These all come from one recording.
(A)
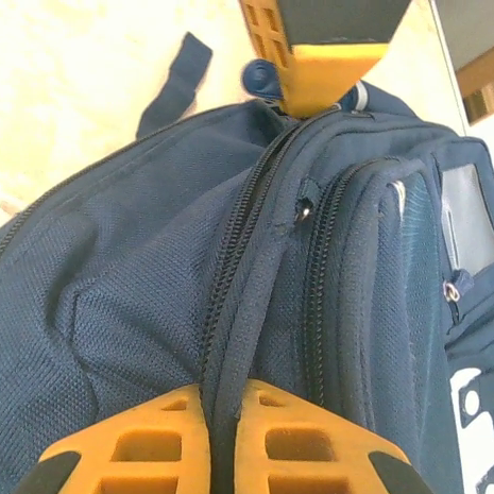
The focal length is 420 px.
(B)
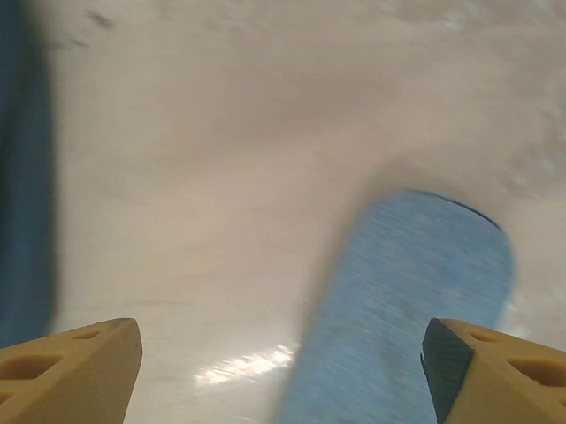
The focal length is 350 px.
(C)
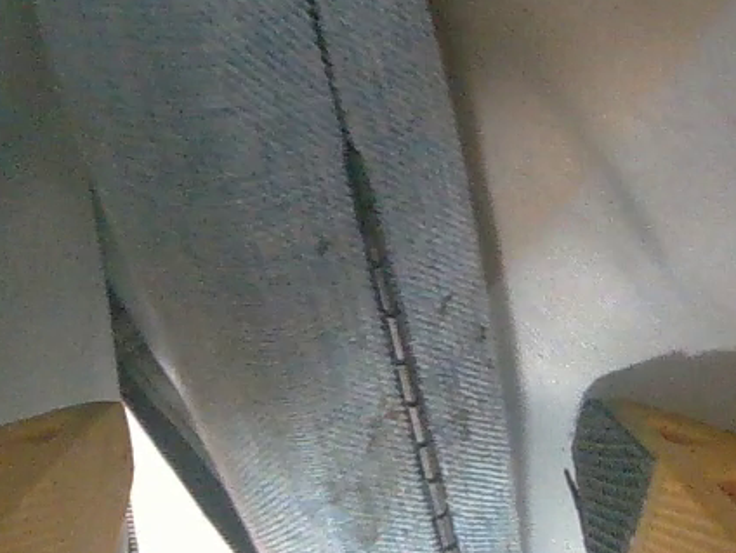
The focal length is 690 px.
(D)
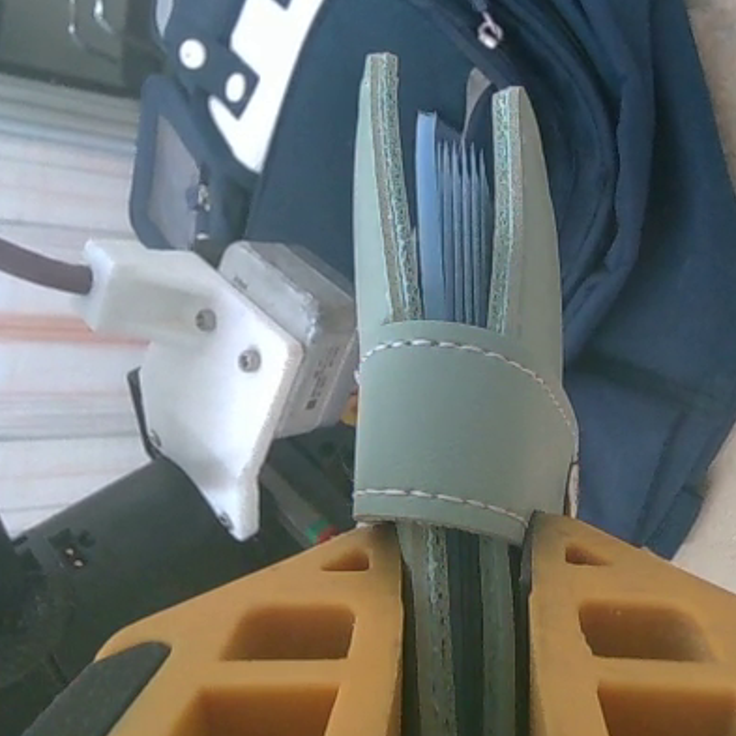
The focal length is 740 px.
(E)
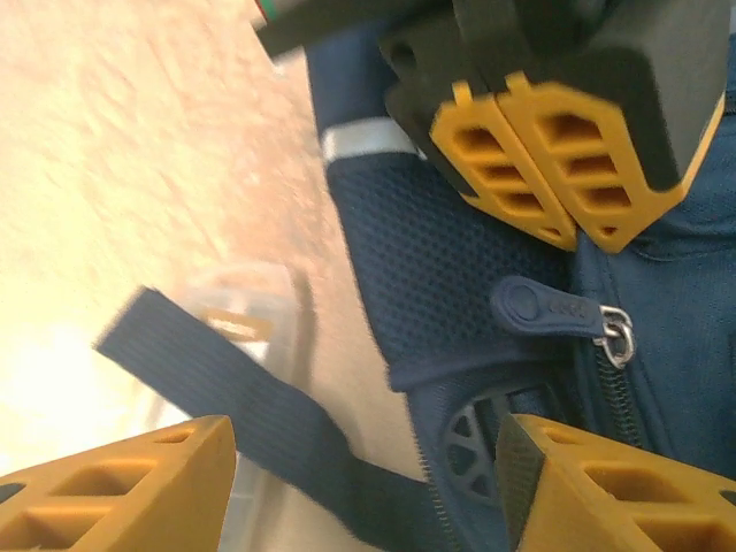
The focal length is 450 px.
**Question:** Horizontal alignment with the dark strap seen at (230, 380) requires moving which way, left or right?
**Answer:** left

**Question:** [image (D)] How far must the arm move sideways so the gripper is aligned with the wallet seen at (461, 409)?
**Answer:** left 0.1 cm

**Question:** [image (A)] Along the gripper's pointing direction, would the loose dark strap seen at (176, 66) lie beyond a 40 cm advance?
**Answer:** no

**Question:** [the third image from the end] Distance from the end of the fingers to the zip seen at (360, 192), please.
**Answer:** 3.4 cm

